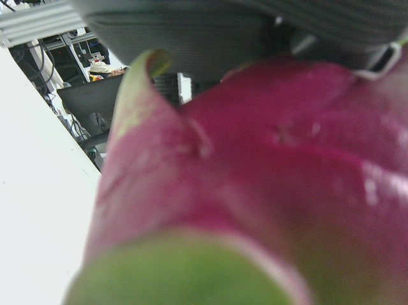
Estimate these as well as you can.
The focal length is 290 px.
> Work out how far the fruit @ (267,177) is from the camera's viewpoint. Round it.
Approx. 7 centimeters
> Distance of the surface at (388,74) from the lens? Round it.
Approx. 8 centimeters
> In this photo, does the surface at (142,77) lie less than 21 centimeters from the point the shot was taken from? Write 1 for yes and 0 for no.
1
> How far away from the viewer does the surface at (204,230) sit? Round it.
Approx. 7 centimeters
